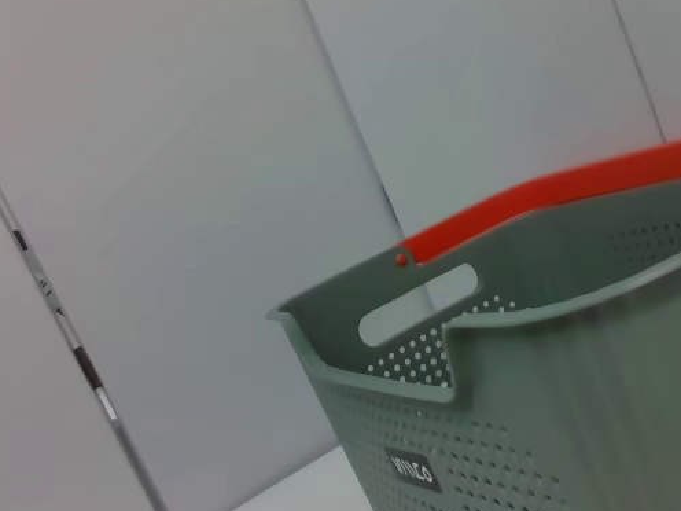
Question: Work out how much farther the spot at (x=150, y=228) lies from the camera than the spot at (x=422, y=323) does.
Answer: approx. 6.8in

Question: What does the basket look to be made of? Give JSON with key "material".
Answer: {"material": "plastic"}

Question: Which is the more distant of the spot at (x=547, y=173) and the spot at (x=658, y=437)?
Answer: the spot at (x=547, y=173)

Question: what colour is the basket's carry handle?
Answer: red-orange

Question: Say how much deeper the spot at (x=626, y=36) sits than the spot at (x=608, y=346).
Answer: approx. 11.3in

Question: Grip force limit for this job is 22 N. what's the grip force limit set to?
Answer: The grip force limit is 22 N.

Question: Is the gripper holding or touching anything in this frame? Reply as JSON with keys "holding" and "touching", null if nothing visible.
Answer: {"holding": null, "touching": null}

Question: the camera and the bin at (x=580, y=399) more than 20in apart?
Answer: no

